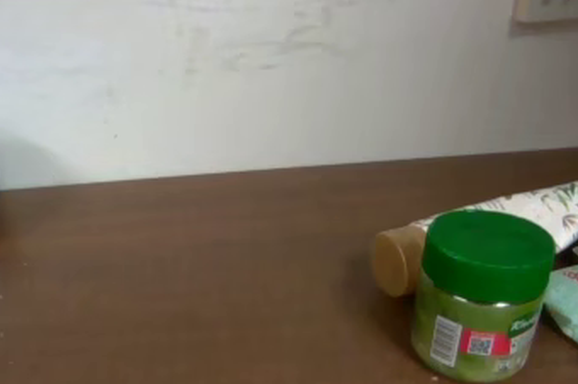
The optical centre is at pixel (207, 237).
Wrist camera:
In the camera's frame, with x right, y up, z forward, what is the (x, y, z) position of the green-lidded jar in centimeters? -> (15.2, -0.7, 29.5)
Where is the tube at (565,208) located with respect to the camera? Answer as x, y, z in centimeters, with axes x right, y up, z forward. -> (26.9, 2.2, 41.1)
